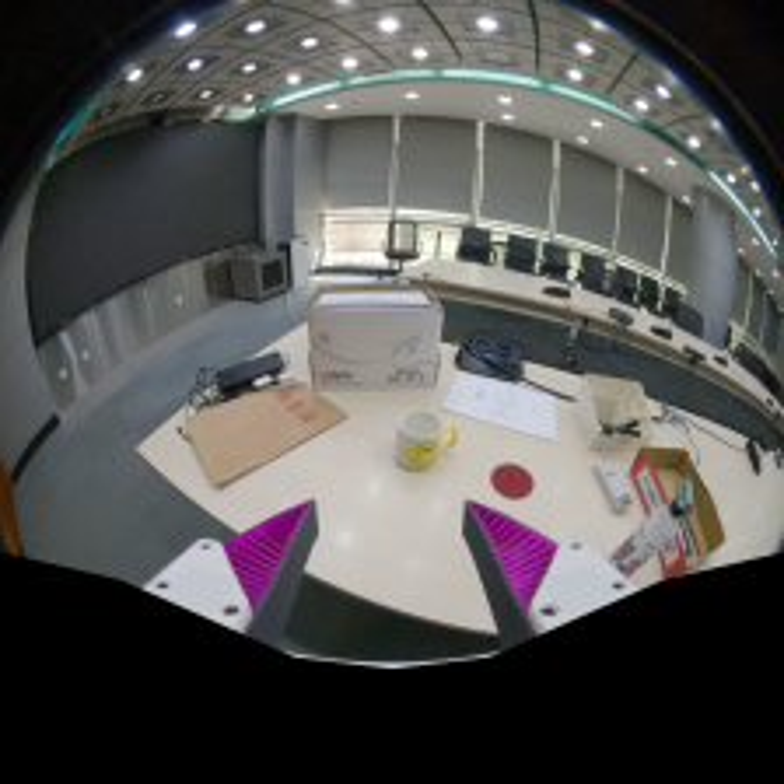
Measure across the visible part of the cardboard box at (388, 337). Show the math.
True size: about 31.0 cm
Endpoints: (309, 337), (439, 337)
Size in pixels = 439 - 309 = 130 px
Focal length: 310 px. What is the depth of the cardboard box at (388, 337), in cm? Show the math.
Depth = focal length * true size / size in pixels = 310 * 31.0 / 130 = 73.9 cm
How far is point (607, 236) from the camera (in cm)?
380.1
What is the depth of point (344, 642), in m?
0.612
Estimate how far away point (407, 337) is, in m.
0.719
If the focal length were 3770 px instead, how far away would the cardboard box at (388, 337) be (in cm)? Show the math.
Depth = focal length * true size / size in pixels = 3770 * 31.0 / 130 = 899.0 cm
